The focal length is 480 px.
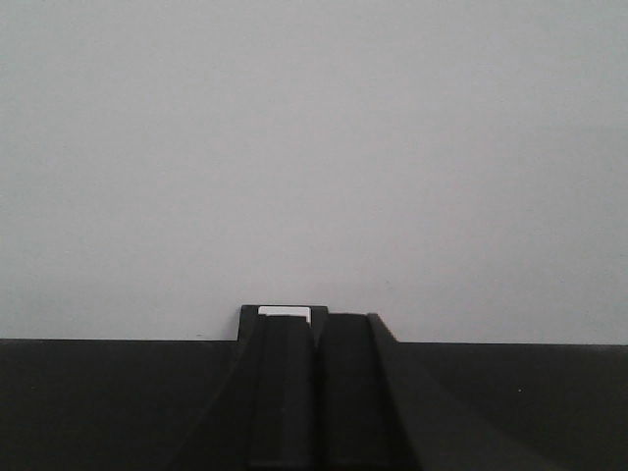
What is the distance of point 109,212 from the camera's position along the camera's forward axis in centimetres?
76.6

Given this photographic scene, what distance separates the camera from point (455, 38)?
2.344 feet

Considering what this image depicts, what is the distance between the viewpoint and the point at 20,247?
776mm

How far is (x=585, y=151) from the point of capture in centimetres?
77.6

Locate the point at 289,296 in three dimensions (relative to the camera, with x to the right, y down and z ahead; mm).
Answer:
(-39, 129, 828)

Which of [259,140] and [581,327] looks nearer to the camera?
[259,140]

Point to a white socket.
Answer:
(285,312)

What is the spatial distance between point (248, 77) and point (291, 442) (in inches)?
27.28

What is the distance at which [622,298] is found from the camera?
0.867 m

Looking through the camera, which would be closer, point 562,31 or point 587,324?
point 562,31

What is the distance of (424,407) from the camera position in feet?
0.255

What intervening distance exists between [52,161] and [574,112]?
800 millimetres

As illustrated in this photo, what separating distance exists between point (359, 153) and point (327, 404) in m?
0.691

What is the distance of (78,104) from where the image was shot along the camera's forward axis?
713 millimetres

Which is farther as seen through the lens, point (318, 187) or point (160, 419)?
point (318, 187)

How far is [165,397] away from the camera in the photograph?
0.672 metres

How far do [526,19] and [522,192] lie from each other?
26.3 cm

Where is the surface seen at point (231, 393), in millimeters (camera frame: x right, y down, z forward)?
(-14, 31, 86)
